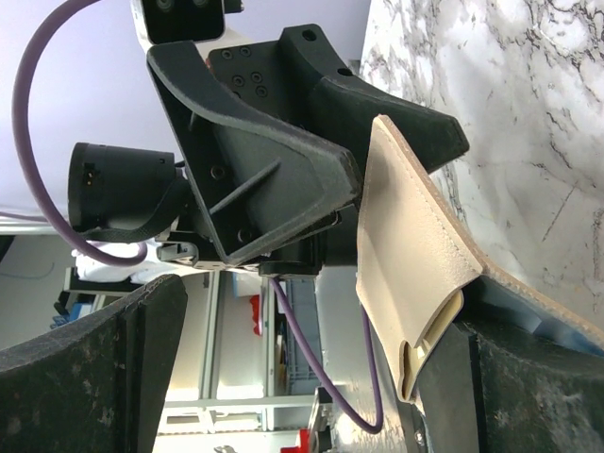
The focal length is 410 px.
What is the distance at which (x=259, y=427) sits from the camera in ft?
7.197

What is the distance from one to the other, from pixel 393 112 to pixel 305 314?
2.201 metres

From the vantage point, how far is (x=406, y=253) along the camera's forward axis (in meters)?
0.116

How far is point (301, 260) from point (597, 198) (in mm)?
251

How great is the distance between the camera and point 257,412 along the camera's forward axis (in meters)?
2.160

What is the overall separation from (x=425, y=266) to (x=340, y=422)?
0.653m

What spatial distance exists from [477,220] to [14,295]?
297.9 centimetres

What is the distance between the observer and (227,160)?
0.176m

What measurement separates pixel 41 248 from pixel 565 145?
3.152m

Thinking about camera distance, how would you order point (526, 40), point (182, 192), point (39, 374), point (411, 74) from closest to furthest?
1. point (39, 374)
2. point (526, 40)
3. point (182, 192)
4. point (411, 74)

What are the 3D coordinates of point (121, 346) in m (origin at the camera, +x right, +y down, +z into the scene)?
(-0.044, 0.029, 0.098)

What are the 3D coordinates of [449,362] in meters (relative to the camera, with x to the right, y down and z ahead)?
(0.036, 0.033, 0.098)

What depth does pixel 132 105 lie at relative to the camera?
1.982 ft

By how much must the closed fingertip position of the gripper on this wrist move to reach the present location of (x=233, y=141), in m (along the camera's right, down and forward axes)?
(-0.023, -0.054, 0.016)

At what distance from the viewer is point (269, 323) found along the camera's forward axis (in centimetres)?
230.0

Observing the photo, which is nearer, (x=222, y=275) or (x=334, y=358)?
(x=334, y=358)

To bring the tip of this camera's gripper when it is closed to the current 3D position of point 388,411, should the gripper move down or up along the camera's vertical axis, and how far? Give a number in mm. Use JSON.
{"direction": "down", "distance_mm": 163}

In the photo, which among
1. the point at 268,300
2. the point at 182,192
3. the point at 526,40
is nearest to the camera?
the point at 526,40

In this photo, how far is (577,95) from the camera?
158mm

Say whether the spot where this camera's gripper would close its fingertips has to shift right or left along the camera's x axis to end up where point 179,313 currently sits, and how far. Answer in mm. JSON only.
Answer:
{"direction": "left", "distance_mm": 39}

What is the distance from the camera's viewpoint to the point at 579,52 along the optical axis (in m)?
0.156

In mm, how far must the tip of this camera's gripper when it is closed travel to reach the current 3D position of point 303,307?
2218

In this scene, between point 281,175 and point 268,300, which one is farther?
point 268,300

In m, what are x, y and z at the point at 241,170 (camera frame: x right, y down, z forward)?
(-0.025, -0.023, 0.168)

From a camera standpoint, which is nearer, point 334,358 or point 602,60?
point 602,60

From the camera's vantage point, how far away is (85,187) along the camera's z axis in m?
0.234

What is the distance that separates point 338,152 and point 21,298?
117.66 inches
